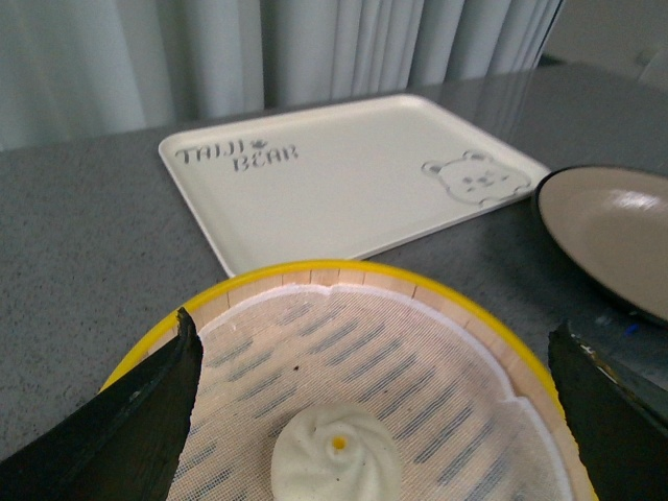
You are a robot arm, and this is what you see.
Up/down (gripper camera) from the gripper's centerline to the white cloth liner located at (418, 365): down
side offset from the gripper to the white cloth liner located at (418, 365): 4 centimeters right
